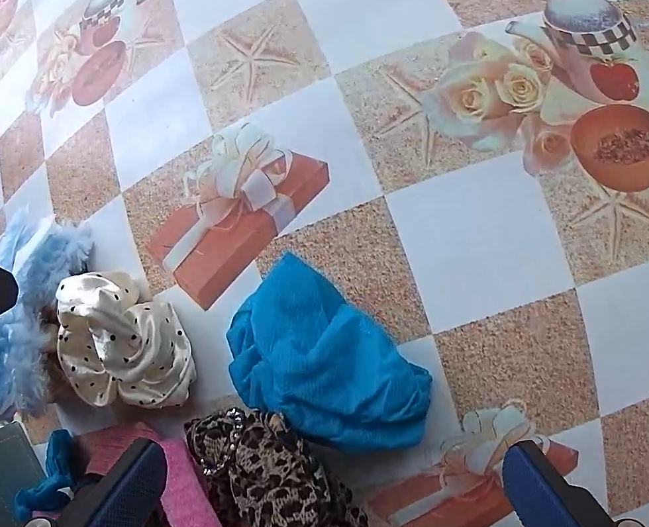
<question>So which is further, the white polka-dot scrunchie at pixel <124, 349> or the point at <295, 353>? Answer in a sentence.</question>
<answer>When the white polka-dot scrunchie at pixel <124, 349> and the point at <295, 353> are compared by camera distance, the farther is the white polka-dot scrunchie at pixel <124, 349>.</answer>
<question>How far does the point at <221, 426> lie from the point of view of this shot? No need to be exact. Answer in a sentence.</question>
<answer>The range from the camera to the point at <221, 426> is 16 cm.</answer>
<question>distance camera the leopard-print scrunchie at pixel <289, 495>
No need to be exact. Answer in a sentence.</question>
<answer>The distance from the camera to the leopard-print scrunchie at pixel <289, 495> comes out to 12 cm.</answer>
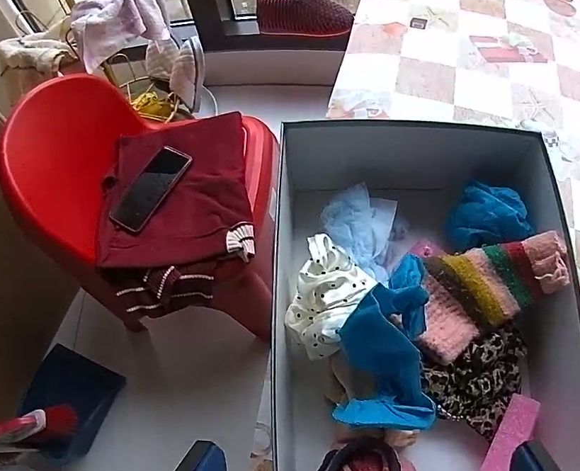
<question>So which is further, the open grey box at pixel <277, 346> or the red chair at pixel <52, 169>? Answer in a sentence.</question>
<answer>When the open grey box at pixel <277, 346> and the red chair at pixel <52, 169> are compared by camera distance, the farther is the red chair.</answer>
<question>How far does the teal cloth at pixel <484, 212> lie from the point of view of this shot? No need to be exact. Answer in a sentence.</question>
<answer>The range from the camera to the teal cloth at pixel <484, 212> is 31 cm.</answer>
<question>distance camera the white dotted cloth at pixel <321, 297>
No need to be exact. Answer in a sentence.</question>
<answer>The distance from the camera to the white dotted cloth at pixel <321, 297> comes out to 28 cm.</answer>
